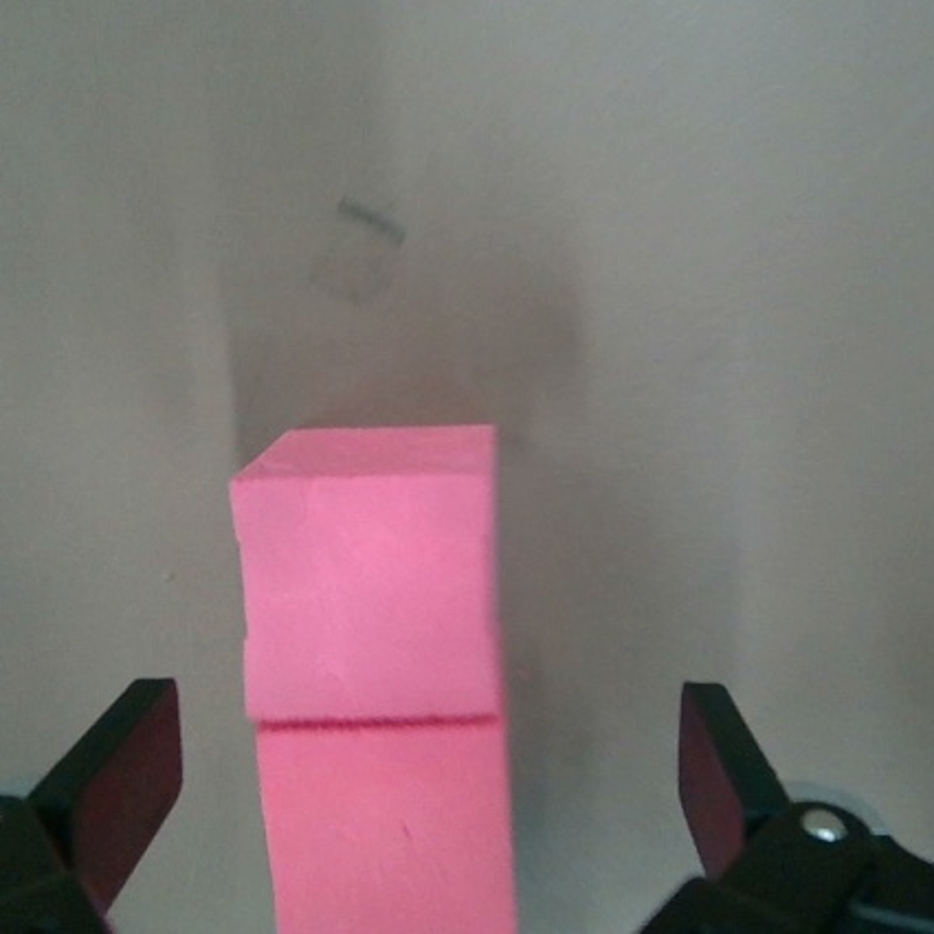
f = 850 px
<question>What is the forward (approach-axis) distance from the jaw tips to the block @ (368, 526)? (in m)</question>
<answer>0.009</answer>
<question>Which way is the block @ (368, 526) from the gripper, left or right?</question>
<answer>left</answer>
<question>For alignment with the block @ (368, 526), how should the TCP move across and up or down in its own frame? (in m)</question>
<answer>left by 0.013 and up by 0.040</answer>
